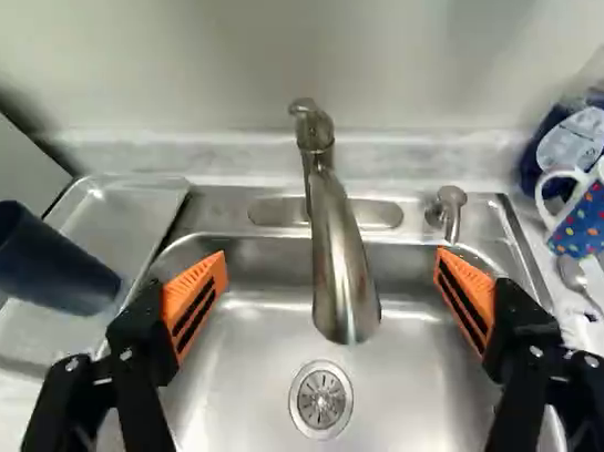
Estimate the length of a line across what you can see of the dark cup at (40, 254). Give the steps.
Real size ≈ 8.8 cm
Edge pixels: (26, 301), (50, 227)
Size in the image = √((50 − 26)² + (301 − 227)²) = 78 px
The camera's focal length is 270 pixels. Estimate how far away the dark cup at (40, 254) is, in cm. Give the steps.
Depth = focal length × real size ÷ size in the image = 270 × 8.8 ÷ 78 = 30.5 cm
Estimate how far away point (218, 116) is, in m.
0.442
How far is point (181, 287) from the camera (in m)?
0.138
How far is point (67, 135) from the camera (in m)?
0.479
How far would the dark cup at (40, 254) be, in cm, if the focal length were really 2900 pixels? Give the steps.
Depth = focal length × real size ÷ size in the image = 2900 × 8.8 ÷ 78 = 327.2 cm
